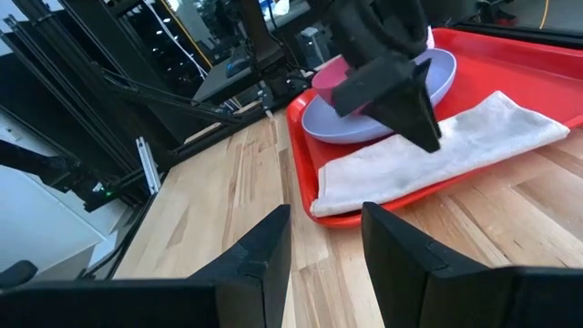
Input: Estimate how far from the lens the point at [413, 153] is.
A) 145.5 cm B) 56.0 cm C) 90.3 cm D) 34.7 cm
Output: D) 34.7 cm
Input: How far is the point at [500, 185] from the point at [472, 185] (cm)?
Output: 2.3 cm
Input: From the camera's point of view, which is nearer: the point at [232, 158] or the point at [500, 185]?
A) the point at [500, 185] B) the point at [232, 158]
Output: A) the point at [500, 185]
